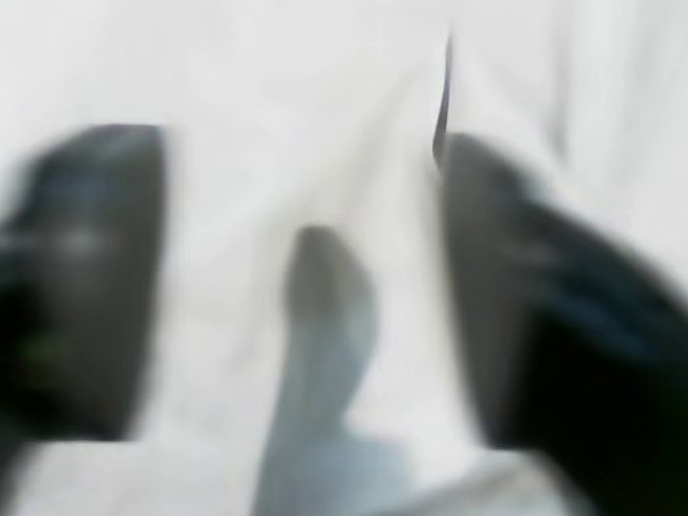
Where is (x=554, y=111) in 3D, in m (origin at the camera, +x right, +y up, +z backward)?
(0.053, 0.037, -0.188)

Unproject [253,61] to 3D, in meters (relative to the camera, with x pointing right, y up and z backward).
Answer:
(-0.027, 0.057, -0.211)

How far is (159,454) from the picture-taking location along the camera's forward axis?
222 millimetres

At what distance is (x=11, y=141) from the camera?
23.6 centimetres

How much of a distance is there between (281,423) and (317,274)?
1.75 inches

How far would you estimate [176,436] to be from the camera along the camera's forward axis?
0.220 metres

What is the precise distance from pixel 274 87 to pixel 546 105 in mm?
75

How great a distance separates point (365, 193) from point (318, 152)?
0.059 ft

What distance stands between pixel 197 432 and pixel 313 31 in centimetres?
12.3

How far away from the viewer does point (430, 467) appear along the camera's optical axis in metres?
0.200

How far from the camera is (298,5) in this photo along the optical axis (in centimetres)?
20.6

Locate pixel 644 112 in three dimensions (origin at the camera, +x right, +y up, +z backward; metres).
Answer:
(0.073, 0.036, -0.183)

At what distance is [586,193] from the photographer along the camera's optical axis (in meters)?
0.186

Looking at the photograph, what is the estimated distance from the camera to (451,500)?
19.8 centimetres

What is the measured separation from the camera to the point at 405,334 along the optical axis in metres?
0.201

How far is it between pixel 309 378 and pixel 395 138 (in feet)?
0.235

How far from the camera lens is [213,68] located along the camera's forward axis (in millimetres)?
214

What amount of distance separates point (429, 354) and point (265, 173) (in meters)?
0.069
